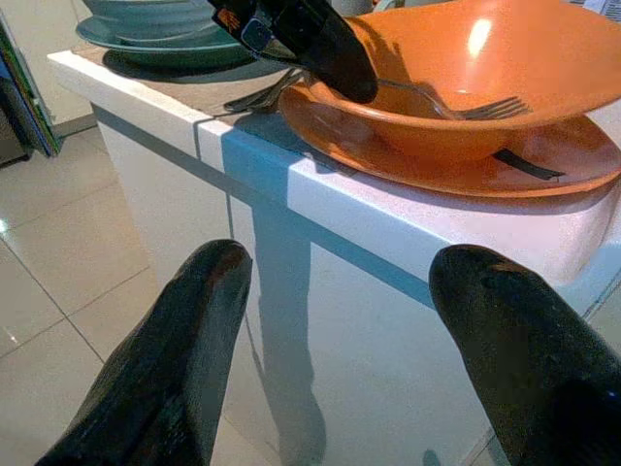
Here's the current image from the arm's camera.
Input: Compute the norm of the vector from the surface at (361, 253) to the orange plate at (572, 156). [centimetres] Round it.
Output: 13 cm
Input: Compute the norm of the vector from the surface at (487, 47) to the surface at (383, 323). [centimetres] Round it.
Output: 21 cm
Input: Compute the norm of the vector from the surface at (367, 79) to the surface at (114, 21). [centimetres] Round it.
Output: 27 cm
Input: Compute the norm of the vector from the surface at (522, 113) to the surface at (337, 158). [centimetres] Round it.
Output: 12 cm
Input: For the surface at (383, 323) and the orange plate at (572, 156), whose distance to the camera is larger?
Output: the surface at (383, 323)
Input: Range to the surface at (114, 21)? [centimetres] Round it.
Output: 35 cm
